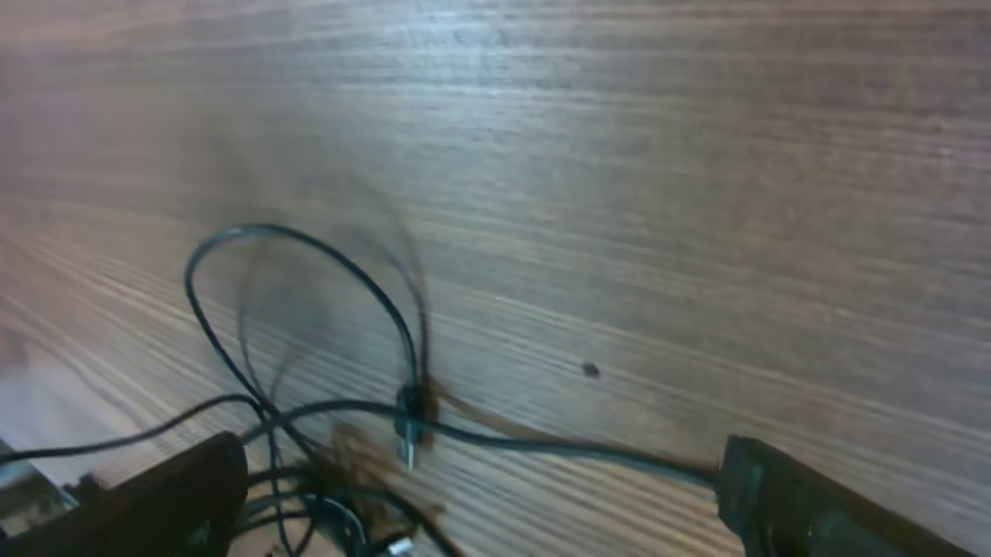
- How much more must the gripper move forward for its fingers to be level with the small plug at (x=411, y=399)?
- 3.4 in.
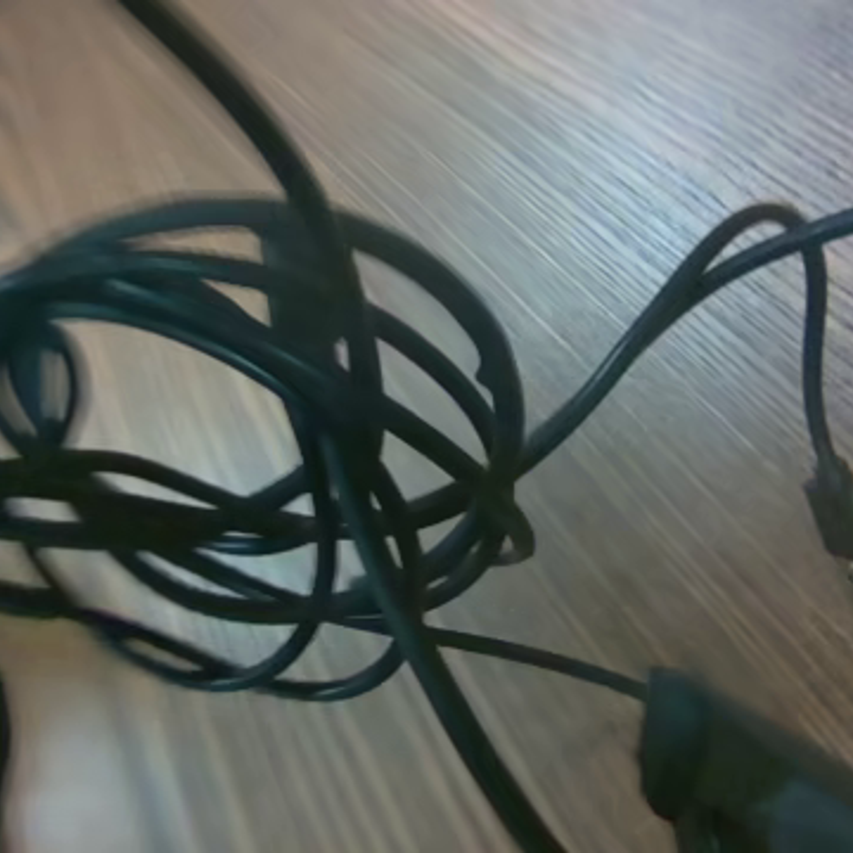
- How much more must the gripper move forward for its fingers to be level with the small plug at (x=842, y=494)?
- 3.1 in.
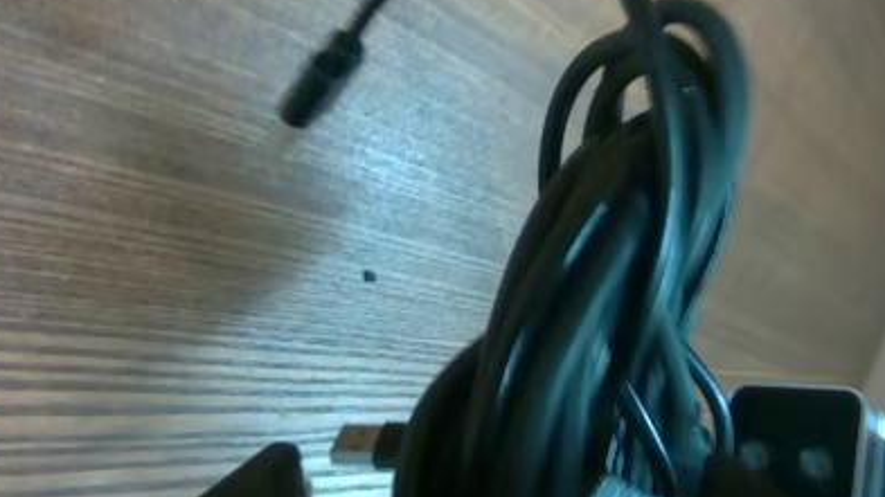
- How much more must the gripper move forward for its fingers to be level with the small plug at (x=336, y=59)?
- 5.7 in.
